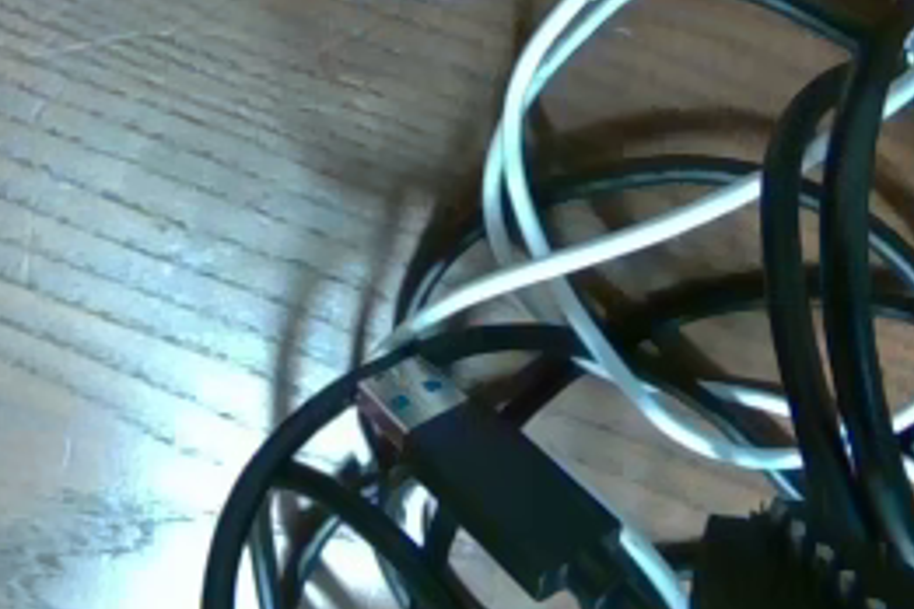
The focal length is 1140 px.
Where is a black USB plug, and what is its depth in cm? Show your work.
Pixel: (534, 516)
Endpoints: (387, 371), (588, 572)
Span in the image = √((588 − 387)² + (572 − 371)²) = 284 px
Physical span ≈ 3.8 cm
Distance = focal length × physical span / span in the image = 1140 × 3.8 / 284 = 15.3 cm
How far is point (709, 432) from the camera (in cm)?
19.2
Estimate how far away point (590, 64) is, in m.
0.185
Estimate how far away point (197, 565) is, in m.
0.216
